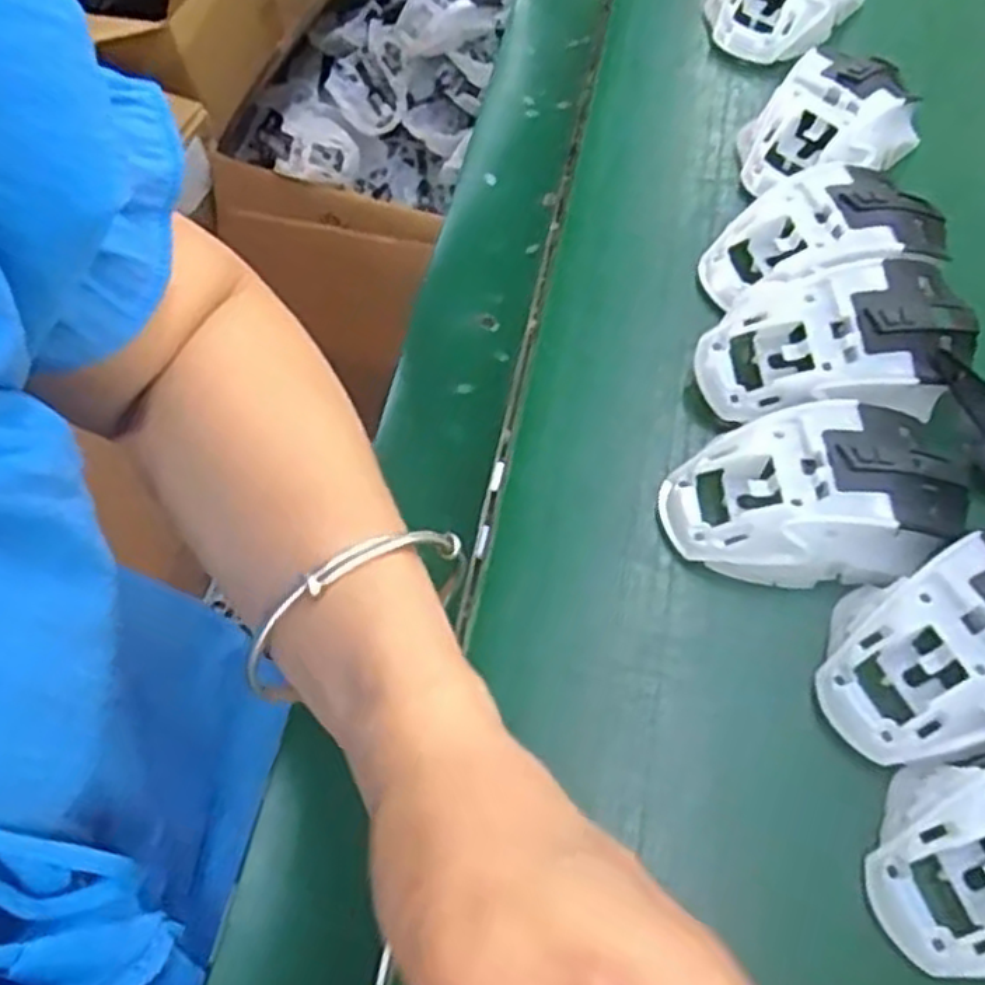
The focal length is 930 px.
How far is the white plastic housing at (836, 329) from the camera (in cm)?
38.5
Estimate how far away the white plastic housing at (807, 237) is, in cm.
42.2
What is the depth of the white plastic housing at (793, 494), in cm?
35.5
